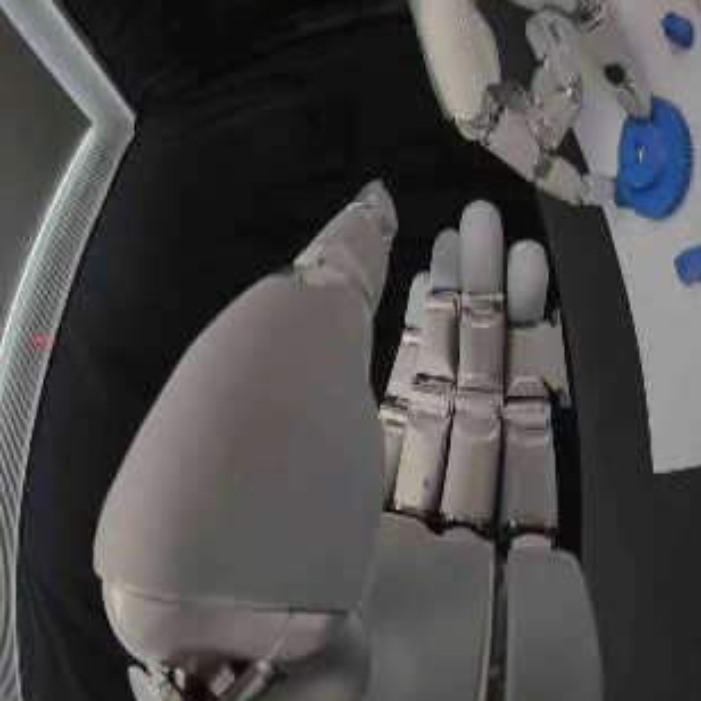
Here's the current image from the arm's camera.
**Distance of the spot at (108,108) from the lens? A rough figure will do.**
40 in from the camera.

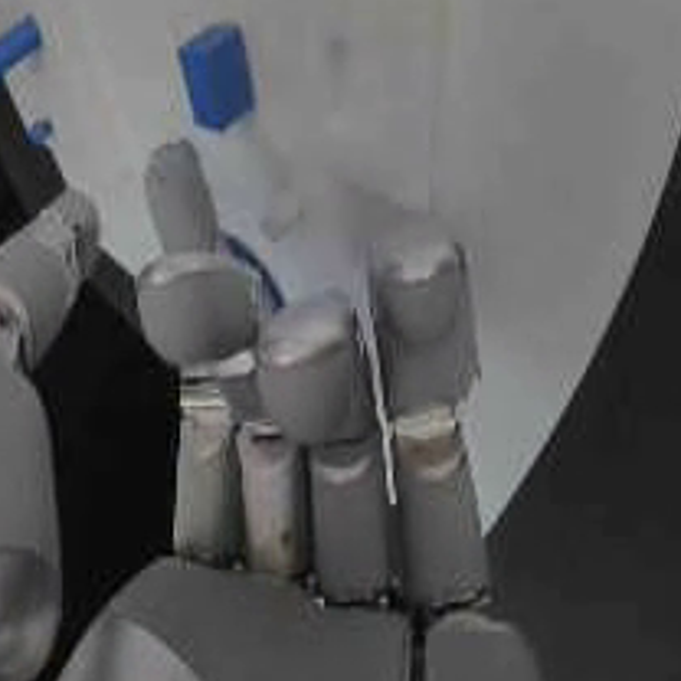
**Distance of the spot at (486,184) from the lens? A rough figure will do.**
4 in from the camera.

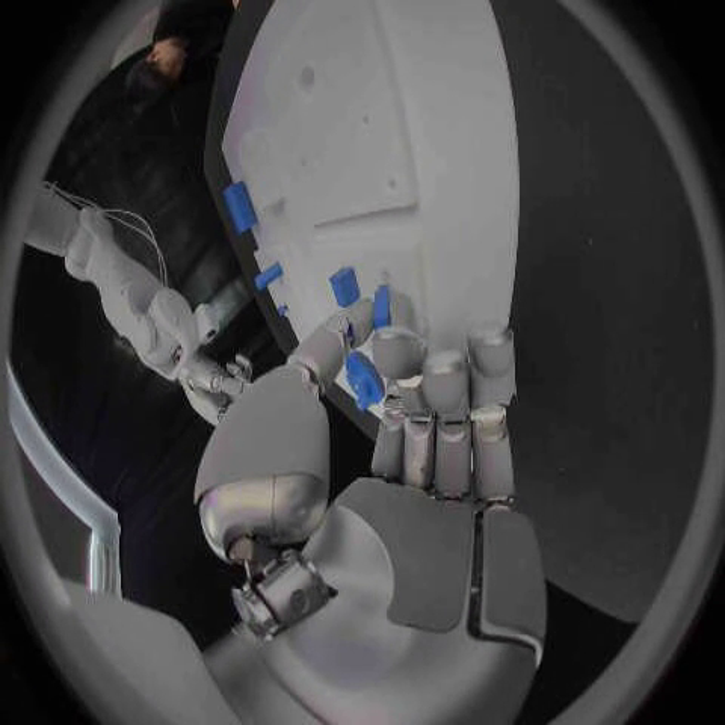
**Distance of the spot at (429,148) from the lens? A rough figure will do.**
3 in from the camera.

